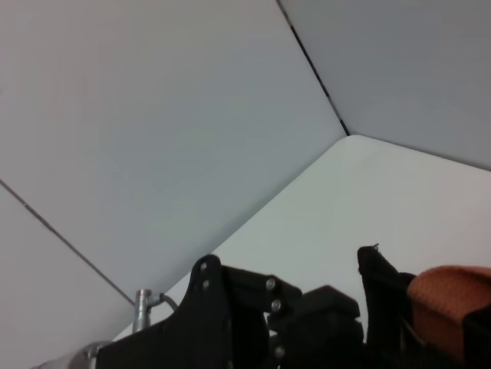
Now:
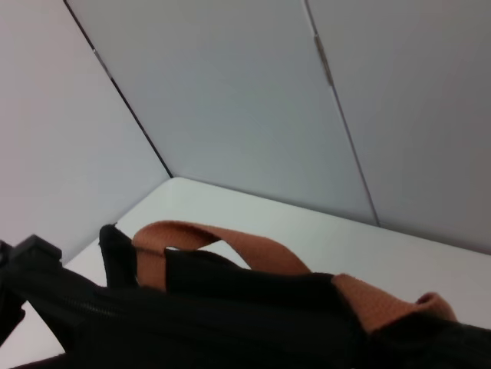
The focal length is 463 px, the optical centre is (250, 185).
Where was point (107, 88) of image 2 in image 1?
[289, 37]
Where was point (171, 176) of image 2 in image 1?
[348, 133]
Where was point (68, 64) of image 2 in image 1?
[252, 14]
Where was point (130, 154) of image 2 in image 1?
[308, 110]
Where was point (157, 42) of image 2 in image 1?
out of view
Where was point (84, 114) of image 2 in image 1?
[265, 68]
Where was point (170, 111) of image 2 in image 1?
[365, 63]
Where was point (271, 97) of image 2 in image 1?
out of view
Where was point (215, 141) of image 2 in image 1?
[423, 100]
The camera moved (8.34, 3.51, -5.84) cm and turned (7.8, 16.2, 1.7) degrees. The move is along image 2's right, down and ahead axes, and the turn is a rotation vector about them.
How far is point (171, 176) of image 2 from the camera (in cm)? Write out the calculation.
Match in image 1: (348, 133)
Lens distortion: small
With the camera's turn undone = (348, 133) rotated by (-7.8, -16.2, -1.7) degrees = (215, 196)
Shift in x = 215 − 171 = 44 px
Pixels from centre = 215 − 250 = -35 px
Depth = (focal length × move right − pixels from centre × move ahead) ÷ shift = (463 × 8.34 − (-35) × (-5.84)) ÷ 44 = (3861.42 − 204.4) ÷ 44 = 3657.02 ÷ 44 = 83.1 cm
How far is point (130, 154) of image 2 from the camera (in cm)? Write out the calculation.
Match in image 1: (308, 110)
Lens distortion: small
With the camera's turn undone = (308, 110) rotated by (-7.8, -16.2, -1.7) degrees = (175, 174)
Shift in x = 175 − 130 = 45 px
Pixels from centre = 175 − 250 = -75 px
Depth = (focal length × move right − pixels from centre × move ahead) ÷ shift = (463 × 8.34 − (-75) × (-5.84)) ÷ 45 = (3861.42 − 438) ÷ 45 = 3423.42 ÷ 45 = 76.1 cm
